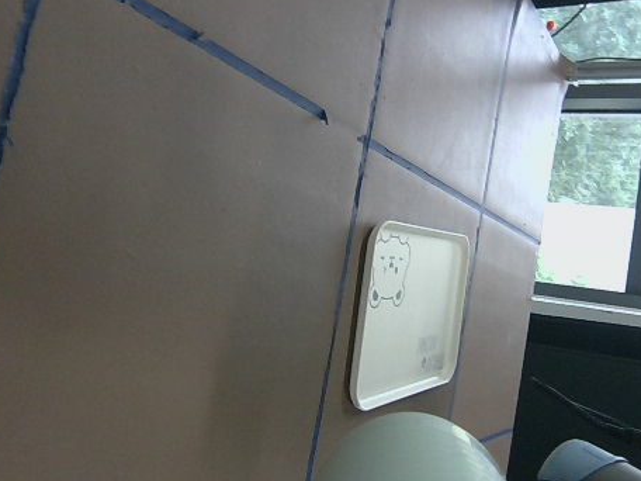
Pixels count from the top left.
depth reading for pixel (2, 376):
15 in
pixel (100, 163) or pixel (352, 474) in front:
pixel (352, 474)
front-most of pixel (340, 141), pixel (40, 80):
pixel (40, 80)
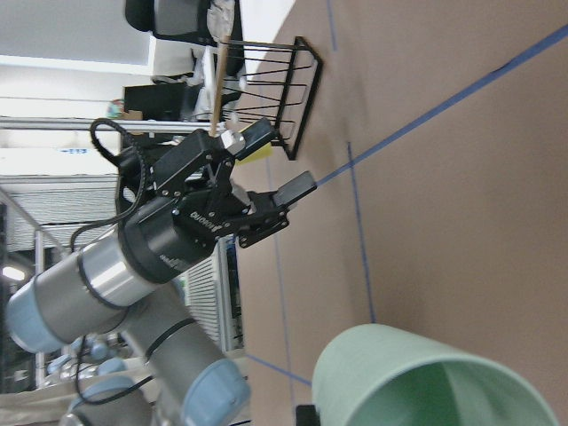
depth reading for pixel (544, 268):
15 in
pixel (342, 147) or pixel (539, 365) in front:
pixel (539, 365)
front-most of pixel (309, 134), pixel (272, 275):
pixel (309, 134)
